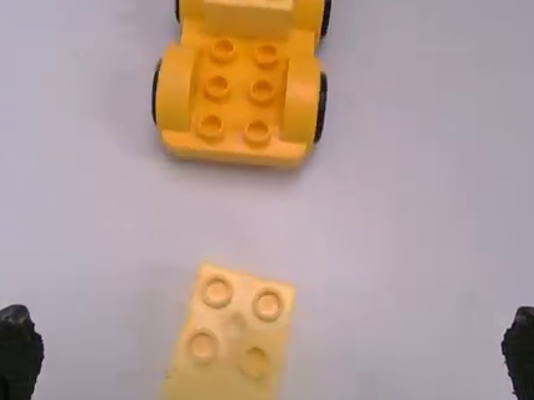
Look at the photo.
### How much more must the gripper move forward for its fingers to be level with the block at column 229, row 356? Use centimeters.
3.2 centimeters

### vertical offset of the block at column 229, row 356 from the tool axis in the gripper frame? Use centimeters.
4.3 centimeters down

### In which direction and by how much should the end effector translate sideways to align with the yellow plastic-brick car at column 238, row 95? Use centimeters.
1.1 centimeters to the left

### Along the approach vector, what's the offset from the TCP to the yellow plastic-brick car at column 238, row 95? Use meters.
0.096 meters

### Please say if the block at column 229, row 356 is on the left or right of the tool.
Left

